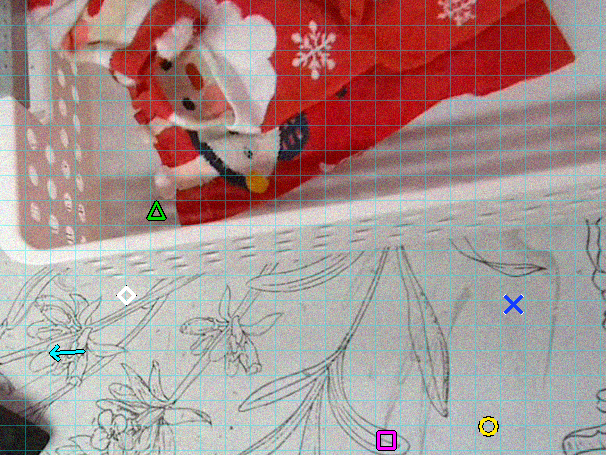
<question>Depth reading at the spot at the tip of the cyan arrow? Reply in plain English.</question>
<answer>Its depth is about 25.1 centimeters.</answer>
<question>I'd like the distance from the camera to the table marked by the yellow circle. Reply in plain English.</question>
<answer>Depth: 25.3 centimeters.</answer>
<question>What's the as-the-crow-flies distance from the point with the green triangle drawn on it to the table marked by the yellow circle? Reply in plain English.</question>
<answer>About 16.7 centimeters, straight-line.</answer>
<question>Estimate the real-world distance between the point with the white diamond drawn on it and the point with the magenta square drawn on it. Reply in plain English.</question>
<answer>approx 13.0 centimeters</answer>
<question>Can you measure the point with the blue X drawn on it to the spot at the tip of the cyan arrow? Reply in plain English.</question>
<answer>approx 20.8 centimeters</answer>
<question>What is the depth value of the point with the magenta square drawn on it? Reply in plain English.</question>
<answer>Close to 24.9 centimeters.</answer>
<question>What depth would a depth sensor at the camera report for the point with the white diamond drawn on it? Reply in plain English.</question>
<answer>26.1 centimeters.</answer>
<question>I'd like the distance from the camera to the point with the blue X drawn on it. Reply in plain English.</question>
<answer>Roughly 26.8 centimeters from the viewpoint.</answer>
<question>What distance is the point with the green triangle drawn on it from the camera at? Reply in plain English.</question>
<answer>Looks like 26.8 centimeters.</answer>
